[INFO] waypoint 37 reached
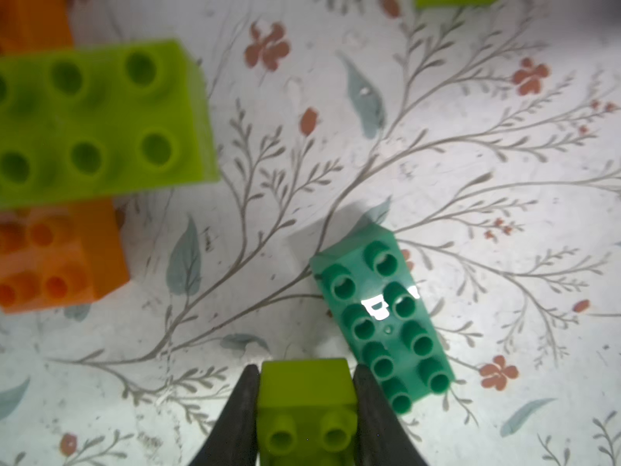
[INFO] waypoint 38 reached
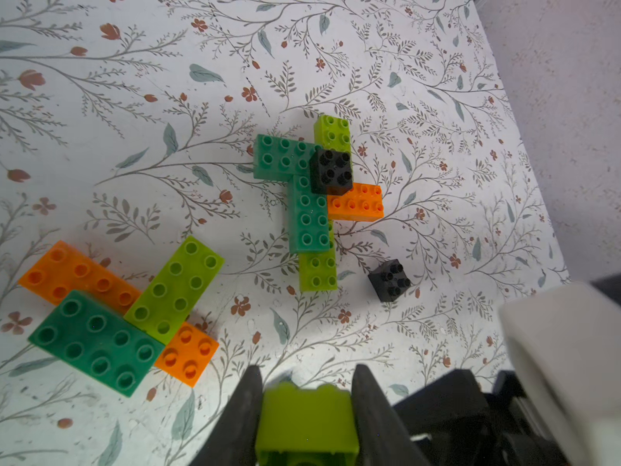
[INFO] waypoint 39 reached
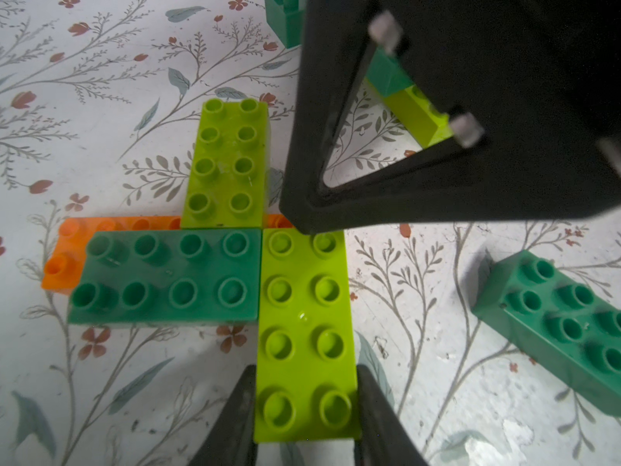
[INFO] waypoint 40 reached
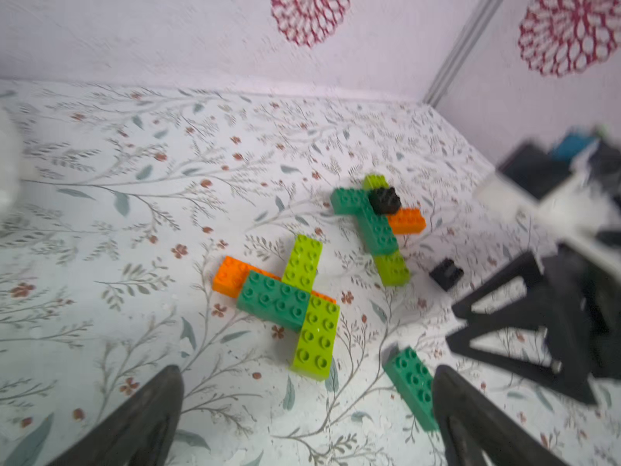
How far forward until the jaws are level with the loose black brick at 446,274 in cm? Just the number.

22.7

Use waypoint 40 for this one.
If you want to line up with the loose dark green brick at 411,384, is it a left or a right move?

right

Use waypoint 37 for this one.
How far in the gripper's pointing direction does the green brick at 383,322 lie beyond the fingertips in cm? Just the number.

0.7

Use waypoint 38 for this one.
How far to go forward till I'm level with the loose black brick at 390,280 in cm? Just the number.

16.2

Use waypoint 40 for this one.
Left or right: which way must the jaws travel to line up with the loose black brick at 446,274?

right

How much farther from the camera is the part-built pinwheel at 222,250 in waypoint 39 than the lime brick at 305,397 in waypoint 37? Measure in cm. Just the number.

2.2

